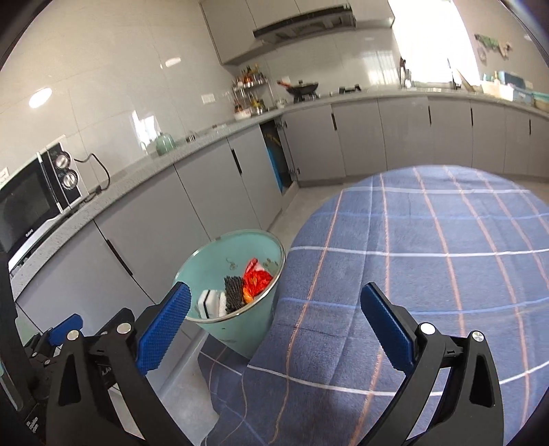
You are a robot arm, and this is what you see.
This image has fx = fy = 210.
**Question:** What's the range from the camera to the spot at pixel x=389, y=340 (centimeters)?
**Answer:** 7.2 centimeters

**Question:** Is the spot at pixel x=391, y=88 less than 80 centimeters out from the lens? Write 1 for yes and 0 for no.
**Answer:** 0

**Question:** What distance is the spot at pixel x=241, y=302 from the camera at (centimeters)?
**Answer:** 39.0 centimeters

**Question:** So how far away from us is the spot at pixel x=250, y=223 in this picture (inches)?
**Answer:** 49.4 inches

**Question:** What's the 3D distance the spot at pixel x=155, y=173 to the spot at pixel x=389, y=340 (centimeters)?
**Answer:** 79.8 centimeters

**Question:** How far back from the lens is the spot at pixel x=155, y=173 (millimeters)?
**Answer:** 663 millimeters

